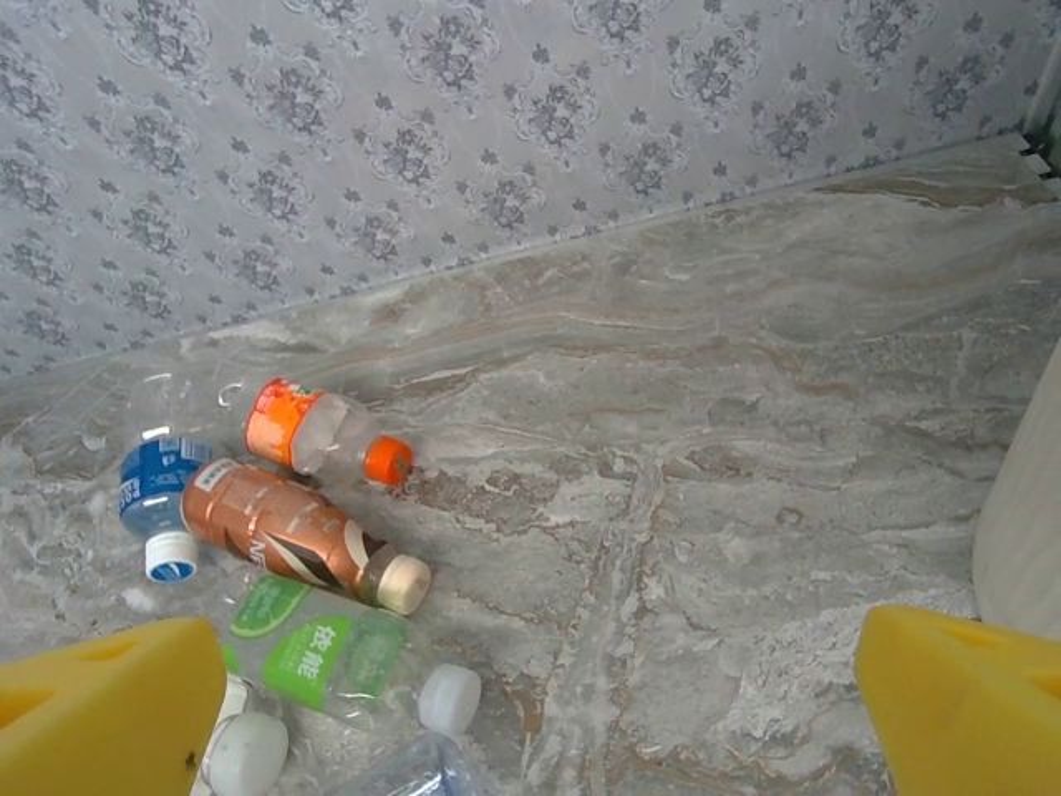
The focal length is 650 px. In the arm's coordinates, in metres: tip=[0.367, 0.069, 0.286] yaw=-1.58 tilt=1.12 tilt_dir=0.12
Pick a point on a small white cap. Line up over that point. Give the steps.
Small white cap: at (450, 698)
Where the gripper would land: below the picture
Error right in the picture ≈ -0.105 m
Error up in the picture ≈ 0.049 m
Picture right, in the arm's axes = (cos(yaw), sin(yaw)) = (cos(-1.58), sin(-1.58)) = (-0.009, -1.000)
Picture up, in the arm's axes = (-sin(yaw), cos(yaw)) = (1.000, -0.009)
Move = error right × picture right + error up × picture up = -0.105 × (-0.009, -1.000) + 0.049 × (1.000, -0.009) = (0.050, 0.105) m
Goal = tip + move = (0.367, 0.069) + (0.050, 0.105) = (0.417, 0.174) m
Distance to move = √(0.050² + 0.105²) = 0.116 m
Lined up to begin with (within 0.02 m)? 0.116 ≥ 0.02, so no
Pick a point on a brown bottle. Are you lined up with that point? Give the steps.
Brown bottle: at (300, 531)
Where the gripper would land: below the picture
Error right in the picture ≈ -0.201 m
Error up in the picture ≈ 0.146 m
Picture right, in the arm's axes = (cos(yaw), sin(yaw)) = (cos(-1.58), sin(-1.58)) = (-0.009, -1.000)
Picture up, in the arm's axes = (-sin(yaw), cos(yaw)) = (1.000, -0.009)
Move = error right × picture right + error up × picture up = -0.201 × (-0.009, -1.000) + 0.146 × (1.000, -0.009) = (0.148, 0.200) m
Goal = tip + move = (0.367, 0.069) + (0.148, 0.200) = (0.515, 0.269) m
Distance to move = √(0.148² + 0.200²) = 0.249 m
Lined up (within 0.02 m)? 0.249 ≥ 0.02, so no
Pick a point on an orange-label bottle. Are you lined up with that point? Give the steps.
Orange-label bottle: at (307, 428)
Where the gripper would land: below the picture
Error right in the picture ≈ -0.215 m
Error up in the picture ≈ 0.224 m
Picture right, in the arm's axes = (cos(yaw), sin(yaw)) = (cos(-1.58), sin(-1.58)) = (-0.009, -1.000)
Picture up, in the arm's axes = (-sin(yaw), cos(yaw)) = (1.000, -0.009)
Move = error right × picture right + error up × picture up = -0.215 × (-0.009, -1.000) + 0.224 × (1.000, -0.009) = (0.226, 0.213) m
Goal = tip + move = (0.367, 0.069) + (0.226, 0.213) = (0.593, 0.282) m
Distance to move = √(0.226² + 0.213²) = 0.311 m
Lined up (within 0.02 m)? 0.311 ≥ 0.02, so no
